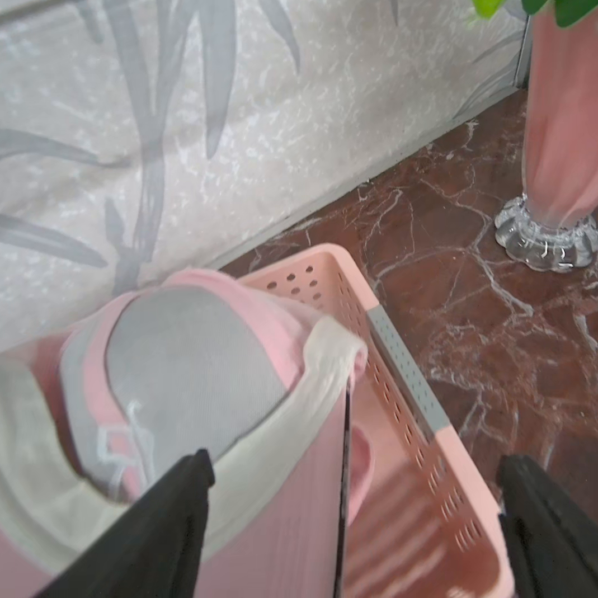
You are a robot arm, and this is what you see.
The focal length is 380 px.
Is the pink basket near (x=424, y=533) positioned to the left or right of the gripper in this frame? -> I'd say right.
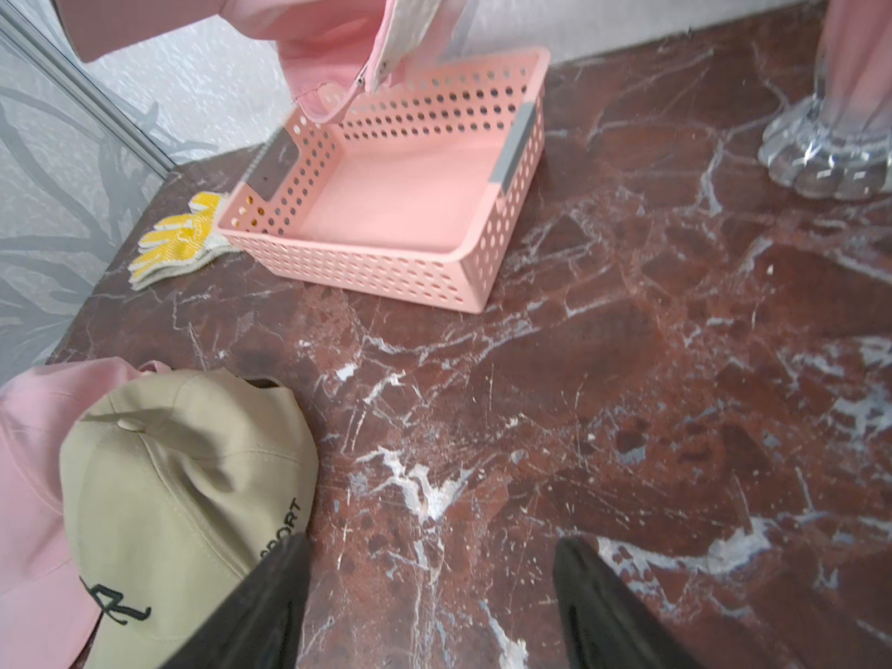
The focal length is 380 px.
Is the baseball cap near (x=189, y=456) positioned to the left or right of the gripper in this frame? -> I'd say left.
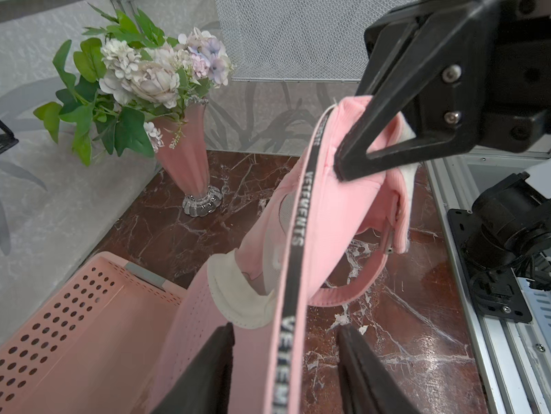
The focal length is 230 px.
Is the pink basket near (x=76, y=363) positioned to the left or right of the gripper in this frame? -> I'd say left.
